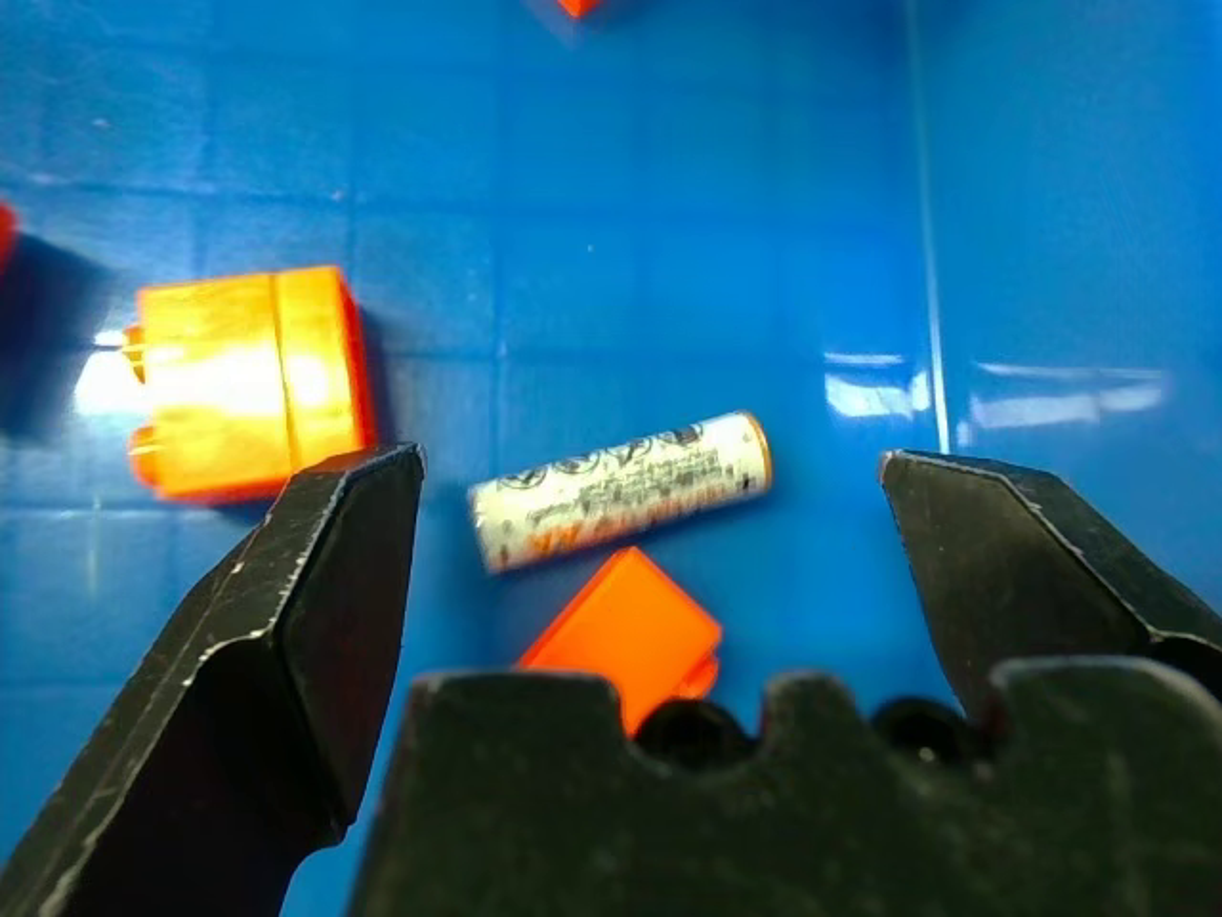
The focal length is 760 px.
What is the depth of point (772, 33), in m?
0.15
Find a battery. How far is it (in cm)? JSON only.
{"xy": [592, 497], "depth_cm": 11.4}
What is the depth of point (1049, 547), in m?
0.07
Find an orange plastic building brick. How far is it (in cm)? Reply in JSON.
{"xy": [249, 363], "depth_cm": 10.4}
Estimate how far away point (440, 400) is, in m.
0.12
